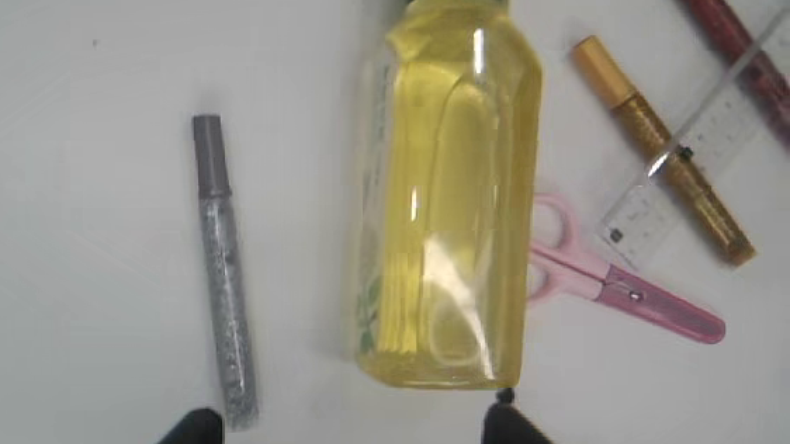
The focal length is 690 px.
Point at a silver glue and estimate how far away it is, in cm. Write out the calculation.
Location: (224, 271)
Edge pixels: (205, 113), (243, 427)
Size in pixels = √((243 − 205)² + (427 − 113)²) = 316 px
Physical size ≈ 12.9 cm
Depth = focal length × physical size ÷ size in pixels = 690 × 12.9 ÷ 316 = 28.2 cm
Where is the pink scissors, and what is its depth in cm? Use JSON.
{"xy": [622, 291], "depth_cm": 31.6}
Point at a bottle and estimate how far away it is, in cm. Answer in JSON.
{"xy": [453, 201], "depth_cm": 24.9}
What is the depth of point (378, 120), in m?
0.260
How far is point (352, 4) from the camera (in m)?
0.294
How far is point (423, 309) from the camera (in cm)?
25.0
